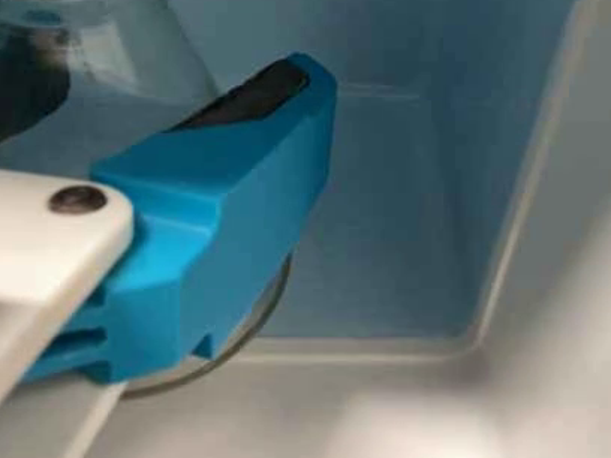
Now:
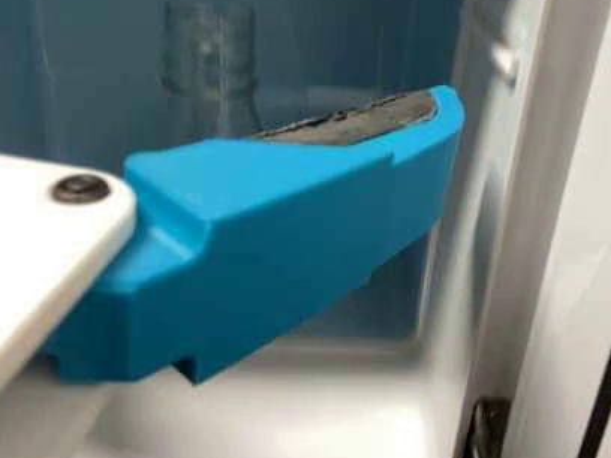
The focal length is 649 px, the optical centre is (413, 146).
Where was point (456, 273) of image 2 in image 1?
[586, 319]
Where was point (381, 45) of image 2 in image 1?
out of view
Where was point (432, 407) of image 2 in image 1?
out of view
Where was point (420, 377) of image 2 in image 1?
[486, 405]
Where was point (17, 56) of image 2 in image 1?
out of view
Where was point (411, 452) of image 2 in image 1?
out of view
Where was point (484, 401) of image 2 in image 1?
out of view
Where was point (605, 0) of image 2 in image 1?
out of view
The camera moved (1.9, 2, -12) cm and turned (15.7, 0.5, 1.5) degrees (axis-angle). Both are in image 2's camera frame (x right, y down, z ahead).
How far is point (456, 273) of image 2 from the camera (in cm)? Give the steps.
Match in image 1: (586, 319)
Lens distortion: small
With the camera's turn undone = (586, 319) rotated by (-15.7, -0.5, -1.5) degrees = (608, 524)
Disparity in y = 524 - 273 = 251 px
Pixels from centre = 524 - 146 = 378 px
Depth = (focal length × move down - pixels from centre × move ahead) / disparity = (649 × 2 - 378 × (-12)) / 251 = (1298 - (-4536)) / 251 = 5834 / 251 = 23.2 cm
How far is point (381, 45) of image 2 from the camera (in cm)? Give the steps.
Match in image 1: out of view, so can't triangulate
Depth ≈ 36.4 cm
